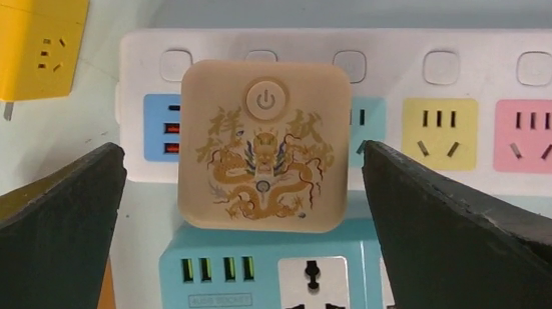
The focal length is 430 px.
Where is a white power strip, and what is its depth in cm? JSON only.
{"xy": [517, 60], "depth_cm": 19.6}
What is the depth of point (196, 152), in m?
0.144
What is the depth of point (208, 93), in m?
0.144
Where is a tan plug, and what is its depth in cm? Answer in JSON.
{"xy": [264, 145], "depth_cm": 14.1}
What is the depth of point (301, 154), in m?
0.140
